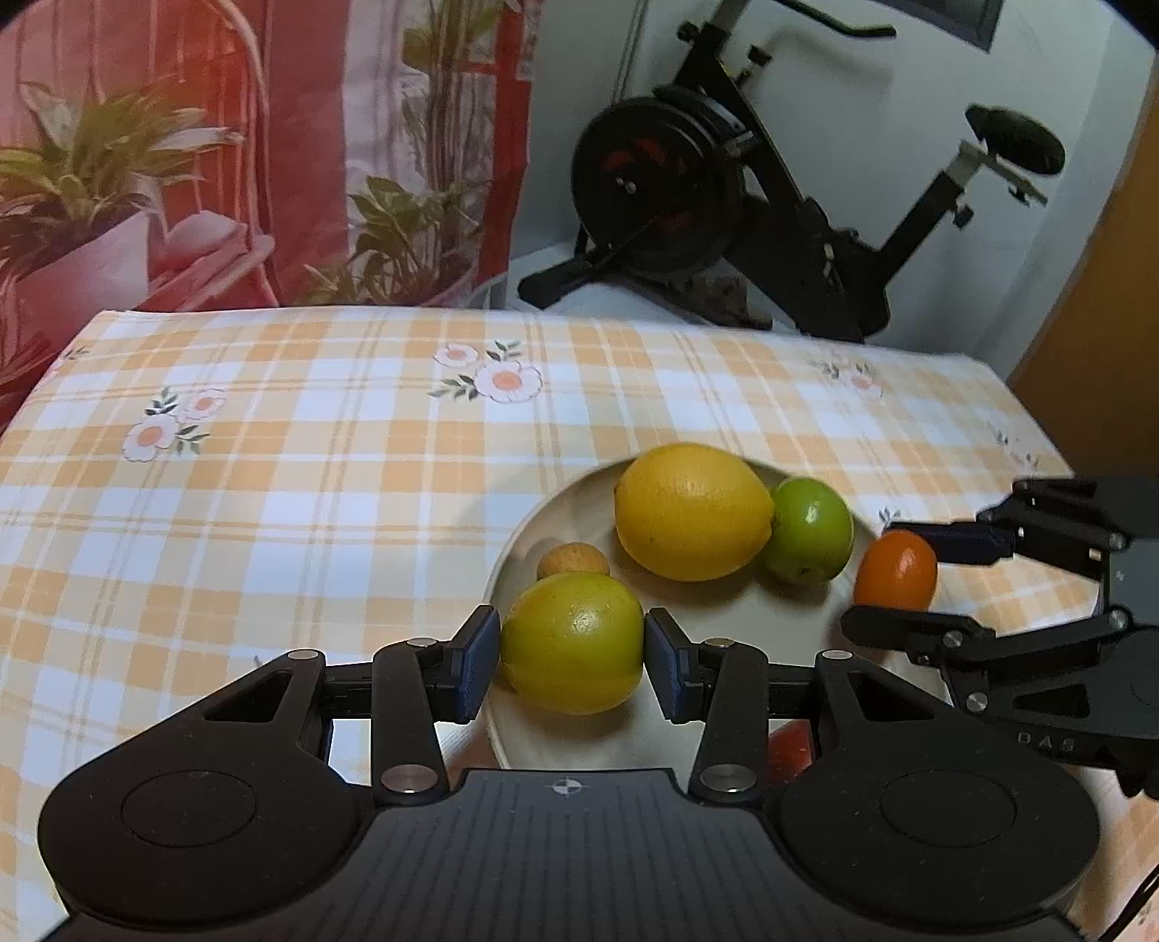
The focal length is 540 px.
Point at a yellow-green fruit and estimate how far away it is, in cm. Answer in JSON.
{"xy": [573, 643], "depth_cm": 13.9}
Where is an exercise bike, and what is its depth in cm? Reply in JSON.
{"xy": [725, 196], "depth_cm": 103.2}
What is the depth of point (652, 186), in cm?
111.6
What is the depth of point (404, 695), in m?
0.082
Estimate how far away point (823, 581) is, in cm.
21.8
